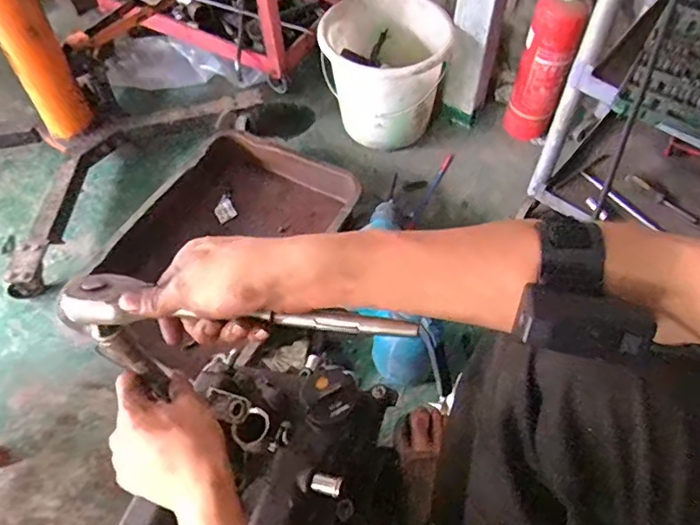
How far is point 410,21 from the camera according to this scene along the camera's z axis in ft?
4.988

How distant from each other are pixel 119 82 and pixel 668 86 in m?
1.578

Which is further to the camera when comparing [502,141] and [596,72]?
[502,141]

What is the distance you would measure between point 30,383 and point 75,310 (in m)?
0.945

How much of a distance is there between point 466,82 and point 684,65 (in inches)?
23.66

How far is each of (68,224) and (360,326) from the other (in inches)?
50.21

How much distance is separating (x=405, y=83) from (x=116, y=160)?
2.633ft

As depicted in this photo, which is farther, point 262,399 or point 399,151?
point 399,151

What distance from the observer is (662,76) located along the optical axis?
105.9 centimetres

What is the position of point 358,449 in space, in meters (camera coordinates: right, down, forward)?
(0.010, 0.186, 0.546)

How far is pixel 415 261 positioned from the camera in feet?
1.080

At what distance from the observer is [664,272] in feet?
0.983

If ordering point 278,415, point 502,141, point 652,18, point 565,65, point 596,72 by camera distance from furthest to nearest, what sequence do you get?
point 502,141 > point 565,65 > point 652,18 > point 596,72 > point 278,415

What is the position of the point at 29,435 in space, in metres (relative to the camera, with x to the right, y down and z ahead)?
(-0.614, 0.332, 1.098)

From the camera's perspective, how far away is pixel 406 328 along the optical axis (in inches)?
14.07

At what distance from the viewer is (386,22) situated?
1511mm

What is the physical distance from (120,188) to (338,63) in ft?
2.219

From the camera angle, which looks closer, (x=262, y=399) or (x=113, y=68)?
(x=262, y=399)

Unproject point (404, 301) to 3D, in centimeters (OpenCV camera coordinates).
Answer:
(3.5, 2.5, 34.3)

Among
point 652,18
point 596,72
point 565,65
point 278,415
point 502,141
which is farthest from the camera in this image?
point 502,141

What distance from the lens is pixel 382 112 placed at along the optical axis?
4.808 ft

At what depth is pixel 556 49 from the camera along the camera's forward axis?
4.718ft

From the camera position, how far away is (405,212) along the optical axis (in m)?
1.344
